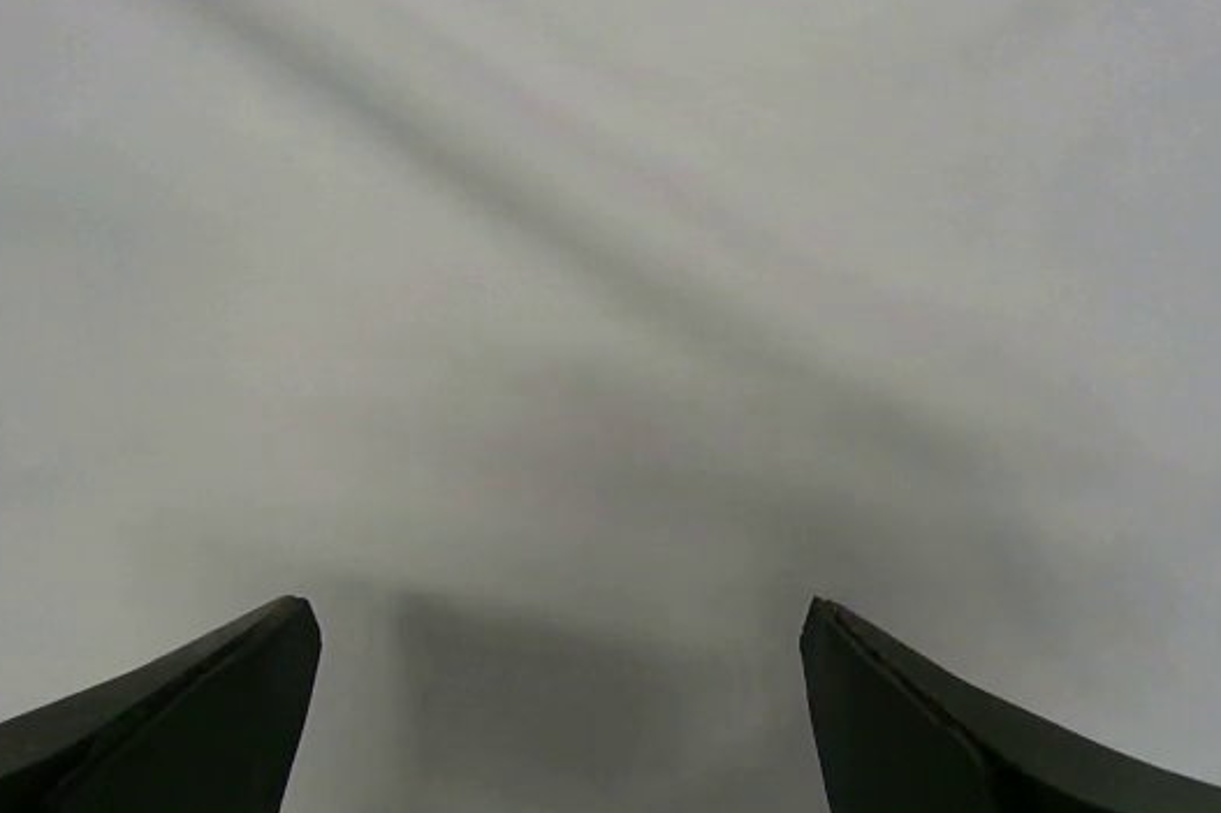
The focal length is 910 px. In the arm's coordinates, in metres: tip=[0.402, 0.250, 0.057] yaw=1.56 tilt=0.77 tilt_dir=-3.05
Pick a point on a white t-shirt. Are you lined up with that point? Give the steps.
White t-shirt: at (633, 299)
Where the gripper would land if lowered vertically: (581, 581)
Error right in the picture ≈ 0.010 m
Error up in the picture ≈ 0.055 m
Picture right, in the arm's axes = (cos(yaw), sin(yaw)) = (cos(1.56), sin(1.56)) = (0.011, 1.000)
Picture up, in the arm's axes = (-sin(yaw), cos(yaw)) = (-1.000, 0.011)
Move = error right × picture right + error up × picture up = 0.010 × (0.011, 1.000) + 0.055 × (-1.000, 0.011) = (-0.055, 0.011) m
Goal = tip + move = (0.402, 0.250) + (-0.055, 0.011) = (0.347, 0.261) m
Length of the move = √((-0.055)² + 0.011²) = 0.056 m
Lined up (within 0.02 m)? 0.056 ≥ 0.02, so no
